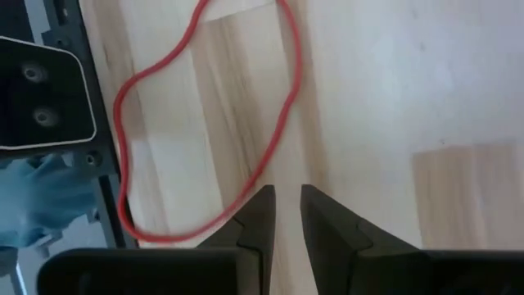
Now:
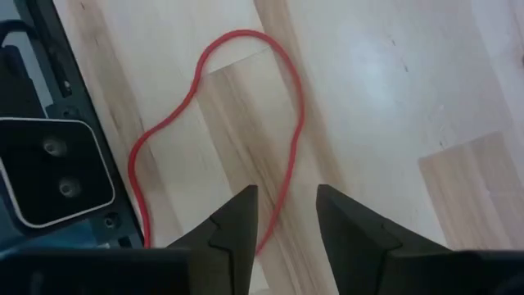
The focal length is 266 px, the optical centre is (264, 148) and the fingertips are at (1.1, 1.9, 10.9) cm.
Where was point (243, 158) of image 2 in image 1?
[228, 120]
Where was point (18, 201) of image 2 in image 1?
out of view
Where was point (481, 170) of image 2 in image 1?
[479, 177]
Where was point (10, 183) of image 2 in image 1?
out of view
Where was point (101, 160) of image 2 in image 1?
[86, 95]
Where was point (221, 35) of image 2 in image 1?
out of view
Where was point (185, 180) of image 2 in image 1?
[168, 131]
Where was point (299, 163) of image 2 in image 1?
[285, 136]
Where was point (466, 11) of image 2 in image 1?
out of view
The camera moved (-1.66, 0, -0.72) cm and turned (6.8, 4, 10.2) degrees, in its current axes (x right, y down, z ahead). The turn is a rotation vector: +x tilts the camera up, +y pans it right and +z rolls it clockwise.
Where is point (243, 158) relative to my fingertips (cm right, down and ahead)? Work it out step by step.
Same point in image 1: (228, 120)
Lens distortion: small
Corrected for the turn = (228, 120) rotated by (-6.8, -4, -10.2) degrees = (208, 160)
Shift in x = 208 − 243 = -35 px
Pixels from centre = 208 − 264 = -56 px
Depth = (focal length × move right − pixels from centre × move ahead) ÷ shift = (266 × (-1.66) − (-56) × (-0.72)) ÷ (-35) = (-441.56 − 40.32) ÷ (-35) = -481.88 ÷ (-35) = 13.8 cm
Right of the camera = (x − centre x) × depth ÷ focal length = (243 − 264) × 13.8 ÷ 266 = -1.1 cm
Down from the camera = (y − centre y) × depth ÷ focal length = (158 − 148) × 13.8 ÷ 266 = 0.5 cm
From the fingertips = (right, down, depth) − fingertips = (-1.1, 0.5, 13.8) − (1.1, 1.9, 10.9) = (-2.2, -1.4, 2.9) cm
Between the fingers? no
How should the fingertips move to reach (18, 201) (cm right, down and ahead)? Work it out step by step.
Same point in image 1: out of view, so can't triangulate
Depth ≈ 9.0 cm
Right of the camera = (x − centre x) × depth ÷ focal length = (18 − 264) × 9.0 ÷ 266 = -8.3 cm
Down from the camera = (y − centre y) × depth ÷ focal length = (201 − 148) × 9.0 ÷ 266 = 1.8 cm
From the fingertips = (right, down, depth) − fingertips = (-8.3, 1.8, 9.0) − (1.1, 1.9, 10.9) = (-9.4, -0.1, -1.9) cm
Between the fingers? no
